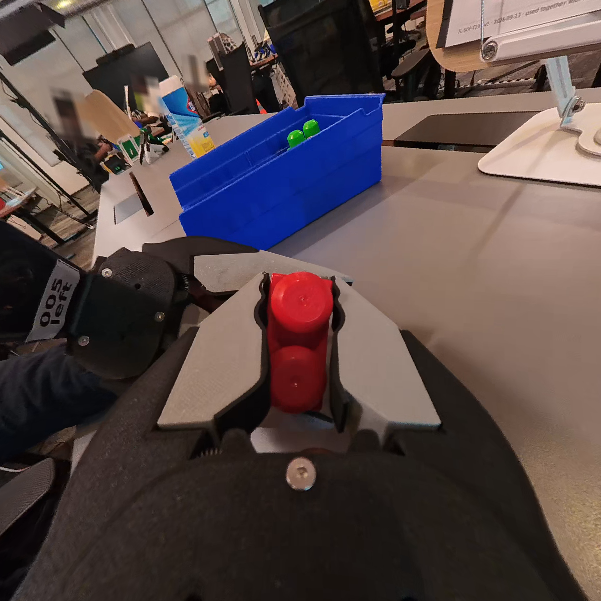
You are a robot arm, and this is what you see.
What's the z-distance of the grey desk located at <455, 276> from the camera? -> 8.8 inches
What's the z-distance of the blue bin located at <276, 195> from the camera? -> 12.3 inches
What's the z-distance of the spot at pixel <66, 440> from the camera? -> 51.3 inches
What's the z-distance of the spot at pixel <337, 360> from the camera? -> 3.2 inches
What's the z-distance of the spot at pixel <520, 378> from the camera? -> 6.3 inches
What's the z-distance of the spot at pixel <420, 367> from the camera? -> 3.1 inches
